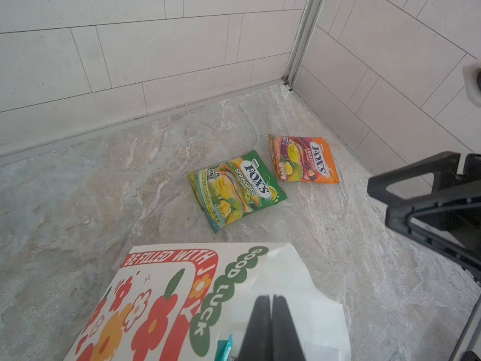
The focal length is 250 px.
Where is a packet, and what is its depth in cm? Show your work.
Position in the image: (237, 187)
Opposite edges: (199, 203), (269, 171)
Apparent size = √((269 − 199)² + (203 − 171)²) = 77 px
Physical size ≈ 16.3 cm
Depth = focal length × physical size ÷ apparent size = 250 × 16.3 ÷ 77 = 52.9 cm
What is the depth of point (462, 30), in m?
0.48
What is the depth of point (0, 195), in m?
0.42
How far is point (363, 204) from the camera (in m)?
0.60
